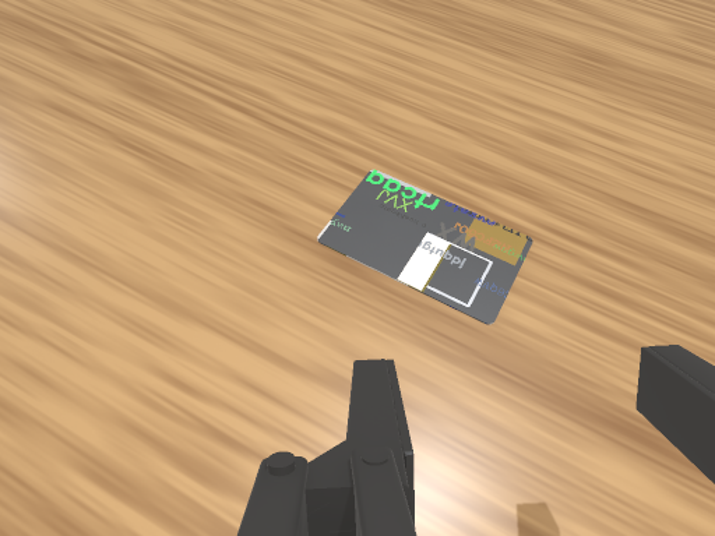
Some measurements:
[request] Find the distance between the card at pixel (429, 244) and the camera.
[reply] about 25.0 centimeters
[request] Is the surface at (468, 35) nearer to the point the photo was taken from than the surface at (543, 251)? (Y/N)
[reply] N
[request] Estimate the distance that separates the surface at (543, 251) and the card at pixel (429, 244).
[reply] about 5.3 centimeters
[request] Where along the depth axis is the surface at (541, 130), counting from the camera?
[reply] about 30.1 centimeters
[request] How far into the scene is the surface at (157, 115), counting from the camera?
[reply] about 29.2 centimeters
